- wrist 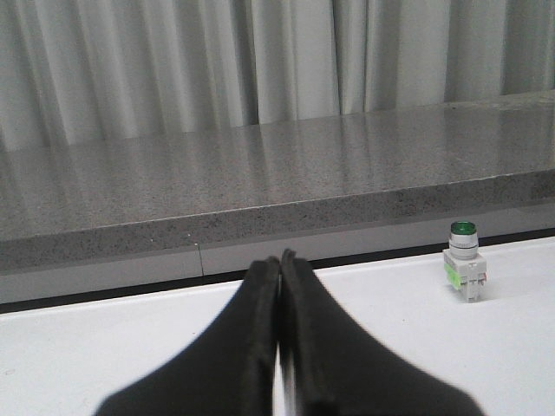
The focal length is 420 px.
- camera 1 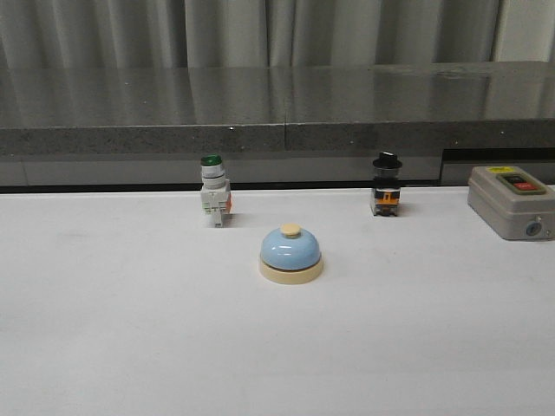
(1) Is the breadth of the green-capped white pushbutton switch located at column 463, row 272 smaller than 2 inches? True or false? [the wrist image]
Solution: true
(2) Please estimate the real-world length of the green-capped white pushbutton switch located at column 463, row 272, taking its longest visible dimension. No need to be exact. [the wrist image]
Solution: approx. 3 inches
